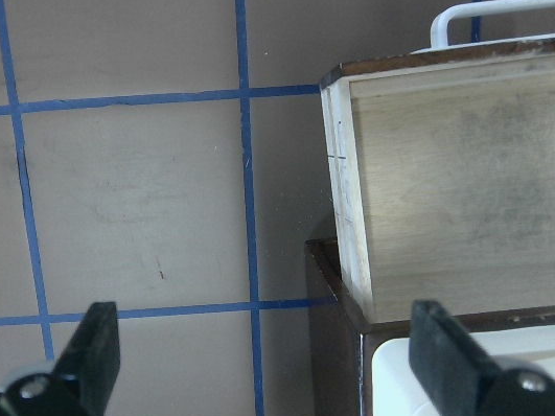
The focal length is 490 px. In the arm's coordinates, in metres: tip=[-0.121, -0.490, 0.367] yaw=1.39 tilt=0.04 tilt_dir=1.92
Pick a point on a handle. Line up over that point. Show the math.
Handle: at (535, 2)
Spot straight below the gripper: (237, 158)
Offset right in the image ≈ 0.222 m
Offset up in the image ≈ 0.130 m
Image right, in the arm's axes = (cos(yaw), sin(yaw)) = (cos(1.39), sin(1.39)) = (0.180, 0.984)
Image up, in the arm's axes = (-sin(yaw), cos(yaw)) = (-0.984, 0.180)
Move = offset right · image right + offset up · image up = 0.222 · (0.180, 0.984) + 0.130 · (-0.984, 0.180) = (-0.088, 0.242) m
Goal = tip + move = (-0.121, -0.490) + (-0.088, 0.242) = (-0.209, -0.248) m
Length of the move = √((-0.088)² + 0.242²) = 0.258 m
Already lined up (within 0.02 m)? 0.258 ≥ 0.02, so no
